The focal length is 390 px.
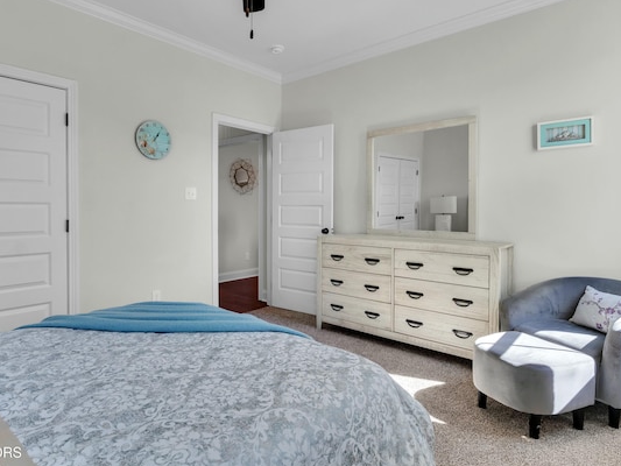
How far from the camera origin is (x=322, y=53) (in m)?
3.98

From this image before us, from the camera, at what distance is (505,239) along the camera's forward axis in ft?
10.6

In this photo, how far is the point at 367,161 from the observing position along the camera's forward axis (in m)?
3.98

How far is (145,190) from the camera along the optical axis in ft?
11.1

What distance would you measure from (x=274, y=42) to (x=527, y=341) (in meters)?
3.21

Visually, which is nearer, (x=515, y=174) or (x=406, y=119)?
(x=515, y=174)

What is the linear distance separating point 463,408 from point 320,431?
167 cm

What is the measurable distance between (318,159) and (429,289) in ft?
6.05

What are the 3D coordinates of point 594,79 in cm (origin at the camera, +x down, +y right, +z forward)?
(-106, 196, 282)

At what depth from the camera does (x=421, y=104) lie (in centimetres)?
363

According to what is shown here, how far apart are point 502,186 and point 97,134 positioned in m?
3.26

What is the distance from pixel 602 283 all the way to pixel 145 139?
3576 millimetres

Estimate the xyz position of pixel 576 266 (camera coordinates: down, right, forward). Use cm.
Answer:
(23, 189, 293)

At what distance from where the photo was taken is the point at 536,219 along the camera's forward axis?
121 inches

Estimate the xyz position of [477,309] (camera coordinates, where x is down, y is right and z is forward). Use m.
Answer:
(0.55, 1.19, 2.92)

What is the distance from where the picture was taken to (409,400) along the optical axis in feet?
5.00

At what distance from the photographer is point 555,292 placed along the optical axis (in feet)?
9.04

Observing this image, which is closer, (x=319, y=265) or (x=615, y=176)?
(x=615, y=176)

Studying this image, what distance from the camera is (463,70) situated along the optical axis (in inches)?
133

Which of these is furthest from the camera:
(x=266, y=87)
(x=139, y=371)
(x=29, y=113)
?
(x=266, y=87)

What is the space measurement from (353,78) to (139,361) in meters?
3.55

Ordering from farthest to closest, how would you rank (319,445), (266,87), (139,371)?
1. (266,87)
2. (139,371)
3. (319,445)
